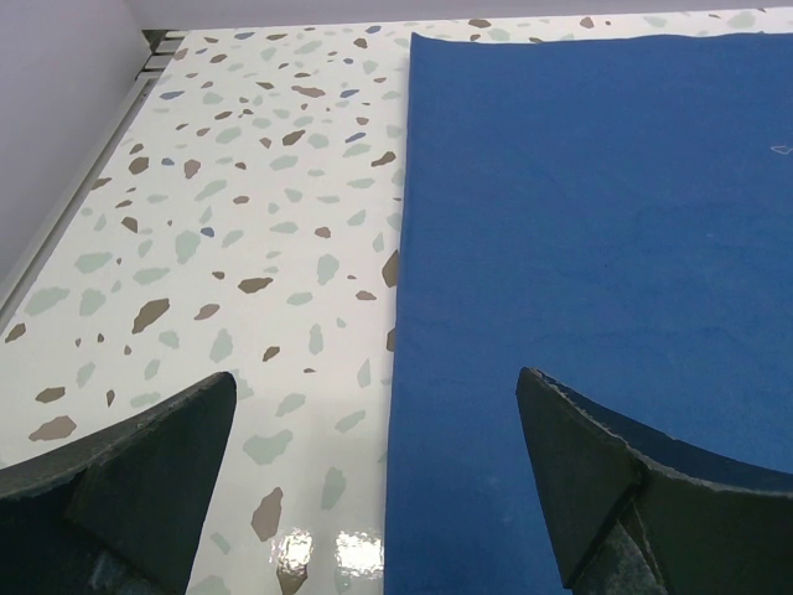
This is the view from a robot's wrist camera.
The gap between the jaw tips and the blue cloth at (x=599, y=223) is about 190 mm.
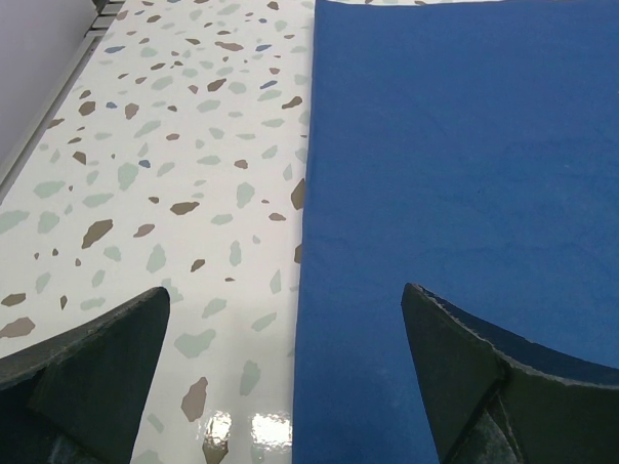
The gap between the jaw tips and the blue cloth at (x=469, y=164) is about 181 mm.
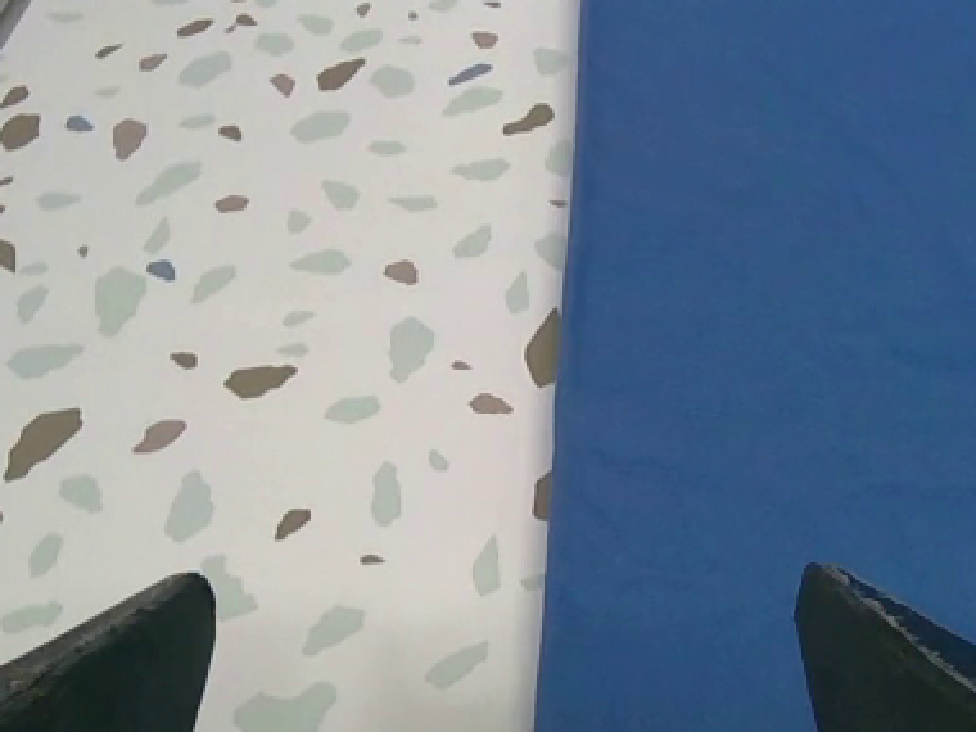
The gap between the jaw tips and the blue cloth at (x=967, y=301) is about 174 mm.
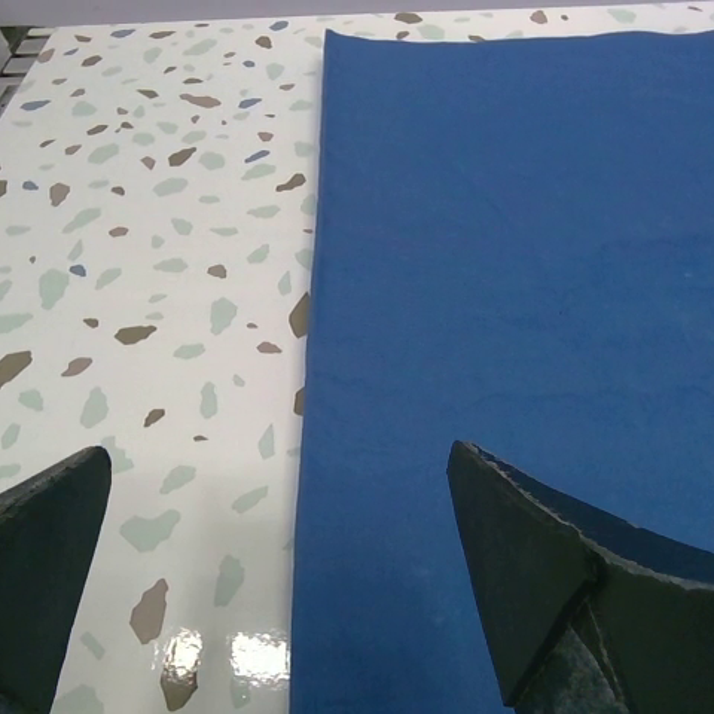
The gap between the jaw tips and the blue cloth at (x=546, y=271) is about 182 mm.
